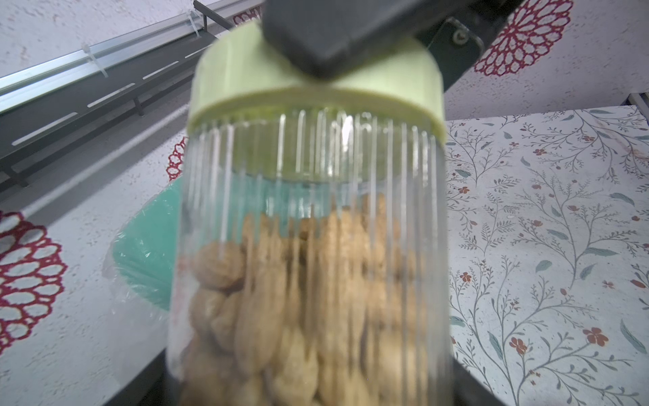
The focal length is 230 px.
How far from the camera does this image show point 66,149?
290 mm

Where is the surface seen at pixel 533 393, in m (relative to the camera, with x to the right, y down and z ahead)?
(0.238, 0.190, 0.239)

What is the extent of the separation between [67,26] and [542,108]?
37.21 inches

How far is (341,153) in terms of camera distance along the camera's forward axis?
5.3cm

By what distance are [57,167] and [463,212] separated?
66.5cm

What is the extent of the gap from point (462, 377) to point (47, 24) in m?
0.561

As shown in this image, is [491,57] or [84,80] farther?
[491,57]

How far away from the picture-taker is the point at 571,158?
16.41 inches

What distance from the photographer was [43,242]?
32.7 centimetres

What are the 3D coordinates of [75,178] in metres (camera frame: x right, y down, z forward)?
(-0.360, -0.033, 0.350)

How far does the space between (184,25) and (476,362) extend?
2.329 ft

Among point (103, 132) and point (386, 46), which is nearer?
point (386, 46)

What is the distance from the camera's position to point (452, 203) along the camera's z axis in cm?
44.1

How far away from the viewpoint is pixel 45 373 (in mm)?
336

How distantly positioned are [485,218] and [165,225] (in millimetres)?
490

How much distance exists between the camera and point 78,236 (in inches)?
14.01

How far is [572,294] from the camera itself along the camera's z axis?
0.285 metres

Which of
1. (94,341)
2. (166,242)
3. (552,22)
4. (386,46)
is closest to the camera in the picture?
(386,46)

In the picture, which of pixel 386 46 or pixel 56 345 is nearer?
pixel 386 46

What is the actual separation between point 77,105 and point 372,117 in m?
0.434

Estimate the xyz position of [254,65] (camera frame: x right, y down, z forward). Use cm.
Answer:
(-1.3, -3.1, 5.6)

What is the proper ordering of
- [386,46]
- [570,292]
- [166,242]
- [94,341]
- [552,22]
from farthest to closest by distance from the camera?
[552,22]
[94,341]
[570,292]
[166,242]
[386,46]

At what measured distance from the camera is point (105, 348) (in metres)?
0.393
